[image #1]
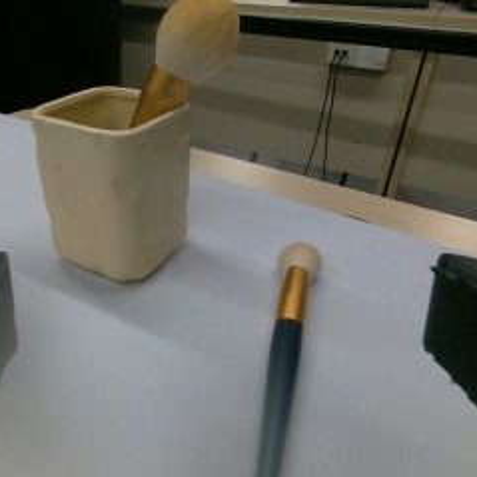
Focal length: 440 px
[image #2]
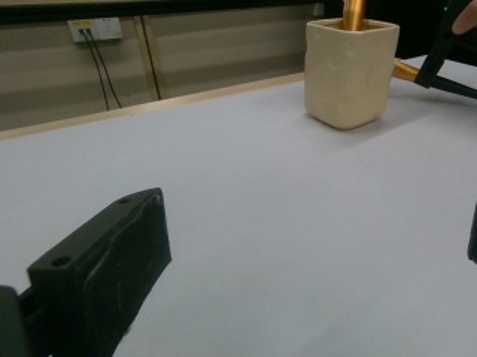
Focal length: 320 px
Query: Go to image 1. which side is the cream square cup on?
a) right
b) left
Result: b)
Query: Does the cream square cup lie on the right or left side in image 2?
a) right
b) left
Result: a)
